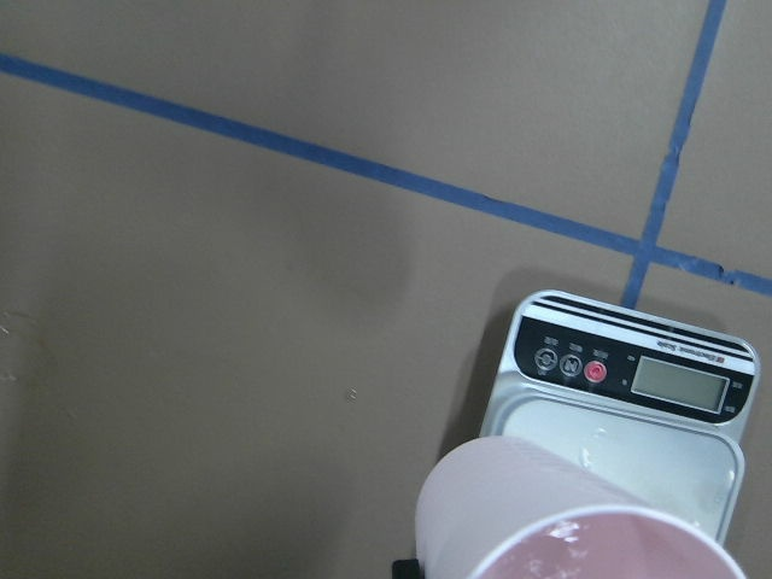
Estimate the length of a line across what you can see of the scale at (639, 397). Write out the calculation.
Actual span ≈ 13.8 cm
Opposite edges: (497, 375), (738, 442)
Span in the image = √((738 − 497)² + (442 − 375)²) = 250 px
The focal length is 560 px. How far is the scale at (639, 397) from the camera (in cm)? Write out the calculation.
Depth = focal length × actual span ÷ span in the image = 560 × 13.8 ÷ 250 = 30.9 cm
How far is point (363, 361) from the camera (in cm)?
33.1
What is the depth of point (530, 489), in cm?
17.1
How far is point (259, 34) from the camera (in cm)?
31.4
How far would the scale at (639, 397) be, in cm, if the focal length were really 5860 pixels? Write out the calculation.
Depth = focal length × actual span ÷ span in the image = 5860 × 13.8 ÷ 250 = 323.5 cm
